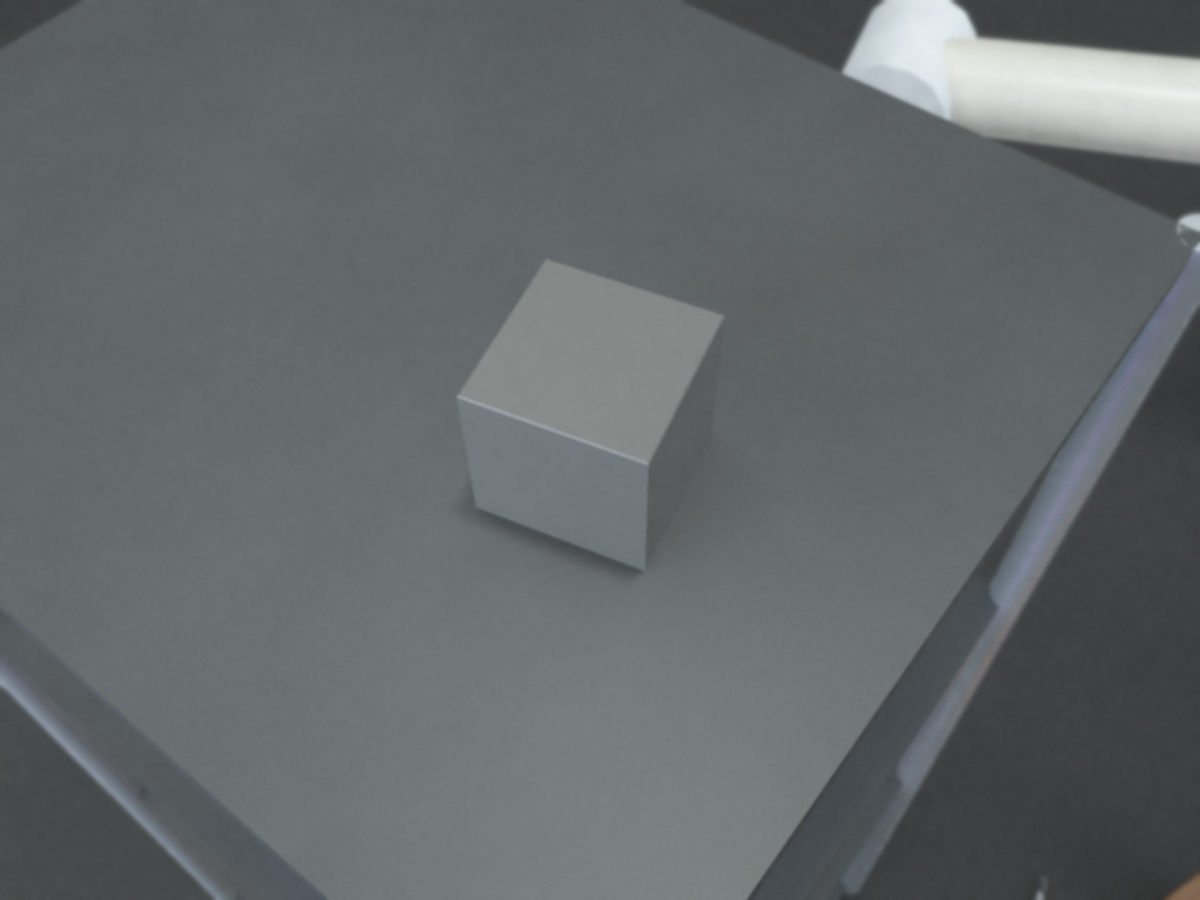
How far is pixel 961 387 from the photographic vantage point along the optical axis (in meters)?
0.261

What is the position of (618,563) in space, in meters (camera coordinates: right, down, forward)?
(0.004, 0.022, 0.237)

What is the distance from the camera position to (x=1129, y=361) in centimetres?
31.8

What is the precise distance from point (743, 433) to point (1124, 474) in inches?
29.24

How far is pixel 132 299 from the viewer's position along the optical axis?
0.279 meters

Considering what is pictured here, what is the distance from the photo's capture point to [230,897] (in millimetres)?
716

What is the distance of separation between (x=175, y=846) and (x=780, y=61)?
51.6cm

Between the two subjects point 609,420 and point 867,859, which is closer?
point 609,420

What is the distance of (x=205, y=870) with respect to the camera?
0.672m

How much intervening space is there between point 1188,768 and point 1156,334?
0.570 meters

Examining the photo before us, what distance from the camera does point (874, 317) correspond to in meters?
0.273

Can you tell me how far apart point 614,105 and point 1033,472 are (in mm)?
146

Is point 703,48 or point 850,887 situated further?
point 850,887

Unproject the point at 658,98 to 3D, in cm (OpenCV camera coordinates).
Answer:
(1.6, -9.3, 31.8)

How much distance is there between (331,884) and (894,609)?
114mm

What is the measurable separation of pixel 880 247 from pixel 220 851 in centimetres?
27.5

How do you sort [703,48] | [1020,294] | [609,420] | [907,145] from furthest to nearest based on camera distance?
[703,48], [907,145], [1020,294], [609,420]

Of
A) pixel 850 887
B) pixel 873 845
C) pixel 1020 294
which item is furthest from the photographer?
pixel 850 887

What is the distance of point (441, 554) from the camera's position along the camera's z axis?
0.238 metres

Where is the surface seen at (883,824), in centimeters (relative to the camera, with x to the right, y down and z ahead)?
(14.7, 19.5, 62.4)

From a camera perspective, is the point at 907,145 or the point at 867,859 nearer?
the point at 907,145

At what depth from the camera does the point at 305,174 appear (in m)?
0.303

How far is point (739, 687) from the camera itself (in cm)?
22.1
